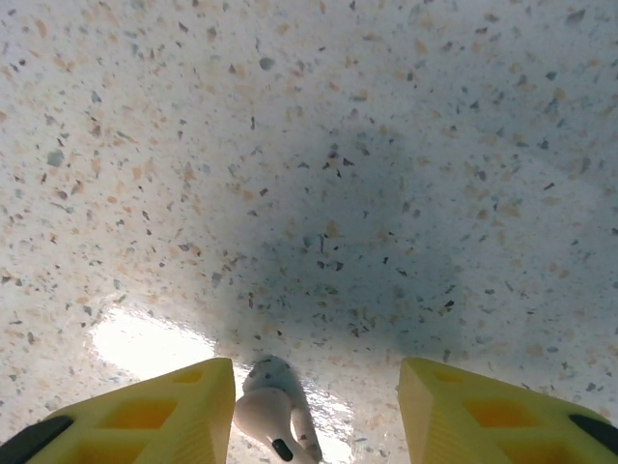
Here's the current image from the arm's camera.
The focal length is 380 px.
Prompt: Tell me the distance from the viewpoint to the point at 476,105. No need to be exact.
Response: 90 millimeters.

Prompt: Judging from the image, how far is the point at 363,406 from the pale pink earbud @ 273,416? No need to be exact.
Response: 26 millimeters.

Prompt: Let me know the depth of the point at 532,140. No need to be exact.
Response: 91 millimeters.

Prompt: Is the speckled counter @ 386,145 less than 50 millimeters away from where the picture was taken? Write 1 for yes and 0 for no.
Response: 0

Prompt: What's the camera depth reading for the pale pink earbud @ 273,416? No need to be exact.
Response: 98 millimeters.

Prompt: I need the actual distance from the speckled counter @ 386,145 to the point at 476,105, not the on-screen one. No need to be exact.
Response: 23 millimeters.

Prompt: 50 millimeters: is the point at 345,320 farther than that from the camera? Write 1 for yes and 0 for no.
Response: 1

